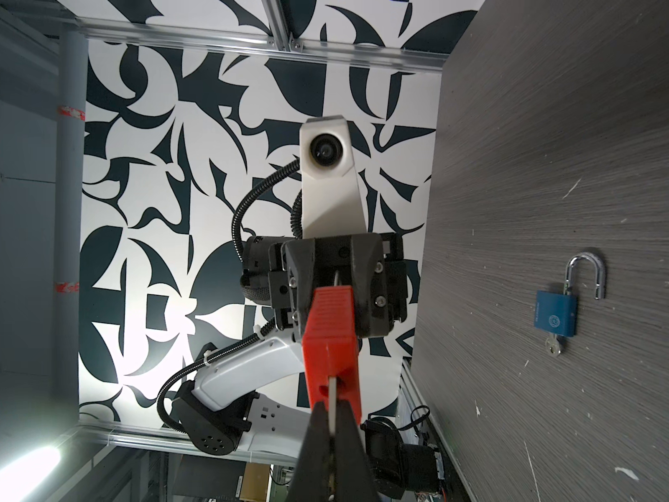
* **nearer the camera, the spot at pixel column 563, row 224 or the key near column 333, row 398:** the key near column 333, row 398
* **the spot at pixel column 251, row 362 camera depth:** 35.0 cm
* **the spot at pixel column 164, row 324 compared to the spot at pixel column 601, row 458, nearer:** the spot at pixel column 601, row 458
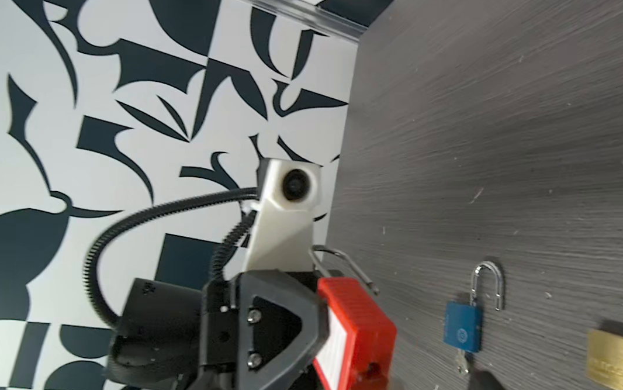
* **nearer the camera, the spot at pixel column 502, row 100 or the red padlock near column 355, row 354:** the red padlock near column 355, row 354
* **the spot at pixel column 117, row 260 camera depth:** 73.8 cm
* **the spot at pixel column 356, row 62 compared to the spot at pixel column 572, row 186, nearer:** the spot at pixel column 572, row 186
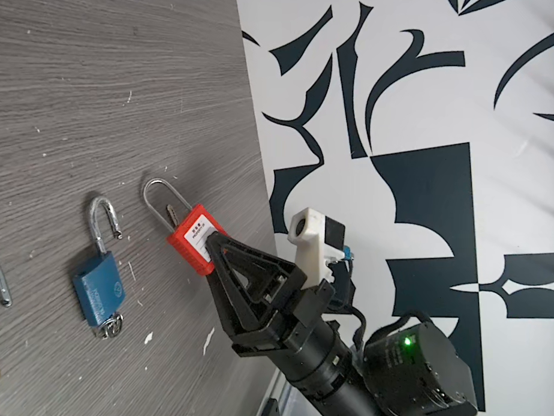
* **nearer the camera, the spot at pixel column 402, row 208 or the red padlock near column 192, row 239:** the red padlock near column 192, row 239
* **the spot at pixel column 422, row 173 camera depth:** 67.8 cm
* **the spot at pixel column 205, row 323 compared to the spot at pixel column 8, row 215, nearer:** the spot at pixel column 8, row 215
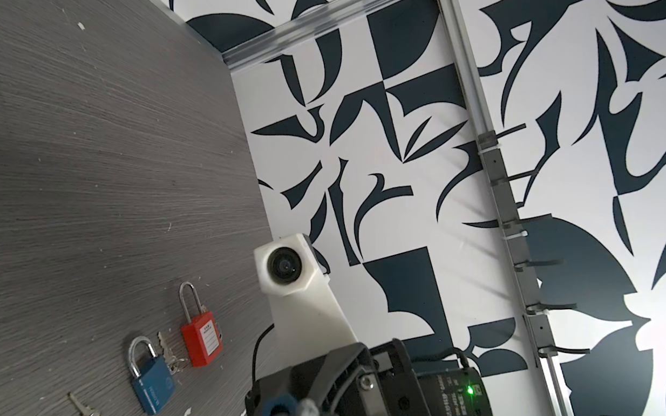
* **nearer the camera, the small silver key near column 85, row 415 or the spot at pixel column 240, row 35:** the small silver key near column 85, row 415
* **the red padlock near column 202, row 339 camera depth:** 38.0 cm
* **the spot at pixel column 77, row 142 compared to the spot at pixel column 310, row 340, nearer:** the spot at pixel column 310, row 340
